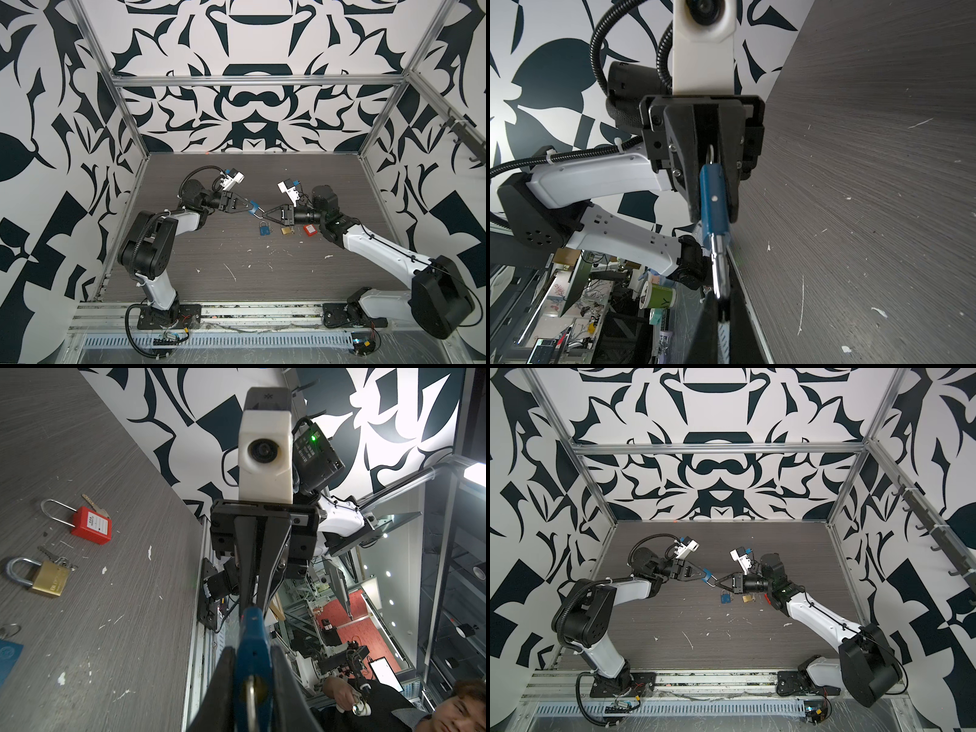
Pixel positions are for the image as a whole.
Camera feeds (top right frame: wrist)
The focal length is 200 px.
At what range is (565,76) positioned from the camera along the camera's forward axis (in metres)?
0.518

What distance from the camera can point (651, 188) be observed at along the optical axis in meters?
0.280

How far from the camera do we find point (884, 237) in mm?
252

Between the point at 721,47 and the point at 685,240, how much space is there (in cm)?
38.9

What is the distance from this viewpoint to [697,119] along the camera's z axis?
5.90 inches

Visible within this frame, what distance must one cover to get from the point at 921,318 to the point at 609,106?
0.370 meters

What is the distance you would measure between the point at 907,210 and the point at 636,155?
1.092 ft

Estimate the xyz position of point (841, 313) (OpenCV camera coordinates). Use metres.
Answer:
(0.137, 0.156, 0.264)

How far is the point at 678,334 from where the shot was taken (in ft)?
2.050

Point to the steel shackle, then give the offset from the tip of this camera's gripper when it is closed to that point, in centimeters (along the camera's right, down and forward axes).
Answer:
[718, 267], offset (-0.1, -1.6, -0.5)

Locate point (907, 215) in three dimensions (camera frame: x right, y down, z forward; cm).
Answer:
(19.8, 3.6, 24.1)

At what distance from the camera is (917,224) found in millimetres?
230

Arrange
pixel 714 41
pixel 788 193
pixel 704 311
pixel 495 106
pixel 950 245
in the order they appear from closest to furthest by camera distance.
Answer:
pixel 704 311
pixel 714 41
pixel 950 245
pixel 788 193
pixel 495 106

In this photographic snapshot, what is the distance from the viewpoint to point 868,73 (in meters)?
0.350

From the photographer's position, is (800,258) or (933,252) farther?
(800,258)

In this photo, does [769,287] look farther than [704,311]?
Yes

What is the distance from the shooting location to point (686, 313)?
62.0 cm

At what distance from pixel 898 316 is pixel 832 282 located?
77mm
